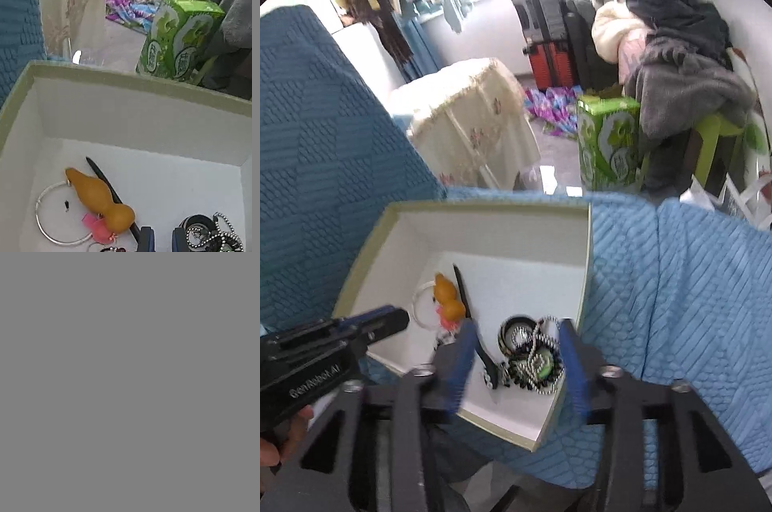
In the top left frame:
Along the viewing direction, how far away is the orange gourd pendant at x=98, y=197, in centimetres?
About 21.8 cm
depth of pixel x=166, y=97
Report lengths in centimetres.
About 20.7 cm
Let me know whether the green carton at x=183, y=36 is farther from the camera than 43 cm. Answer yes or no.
Yes
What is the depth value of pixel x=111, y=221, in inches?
About 8.1 in
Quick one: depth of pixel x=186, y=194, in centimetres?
About 25.7 cm
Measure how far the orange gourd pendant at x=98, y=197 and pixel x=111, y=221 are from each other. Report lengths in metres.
About 0.025 m
